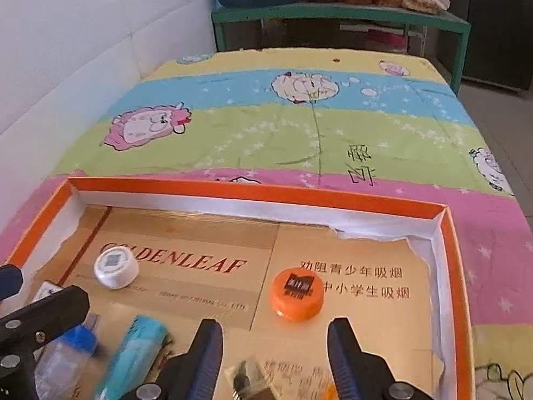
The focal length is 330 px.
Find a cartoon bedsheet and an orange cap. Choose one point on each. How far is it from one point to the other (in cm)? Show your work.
Cartoon bedsheet: at (312, 117), depth ~ 34.1 cm
Orange cap: at (297, 289), depth ~ 18.4 cm
Offset across the image ~ 16.2 cm
Depth offset = 34.1 - 18.4 = 15.7 cm
Total distance = sqrt(offset across the image**2 + depth offset**2) = sqrt(16.2**2 + 15.7**2) = 22.6 cm
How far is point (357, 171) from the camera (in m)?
0.28
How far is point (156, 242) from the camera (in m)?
0.23
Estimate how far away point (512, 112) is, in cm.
144.8
